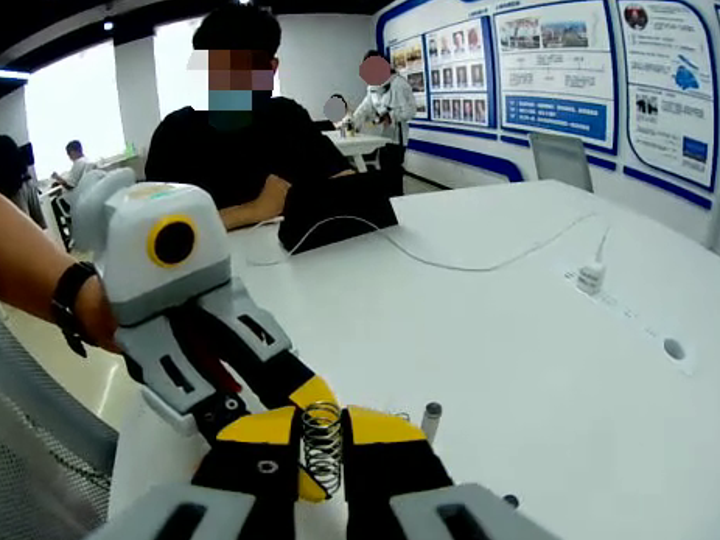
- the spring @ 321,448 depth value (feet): 0.4
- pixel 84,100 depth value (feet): 9.0
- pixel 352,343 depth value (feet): 1.1
